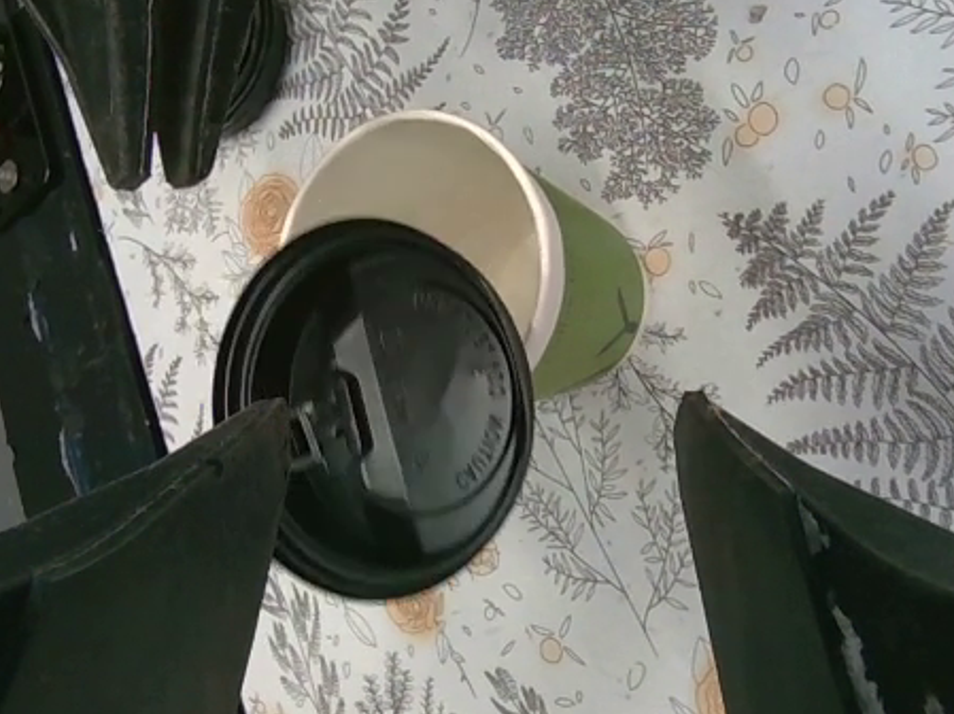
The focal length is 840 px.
L/R offset from the jaws to the lid located at x=364, y=324 (centimeters): left 3
finger-to-cup located at x=430, y=173 gap (centimeters): 11
the lid located at x=364, y=324 distance along gripper axis (centimeters): 6
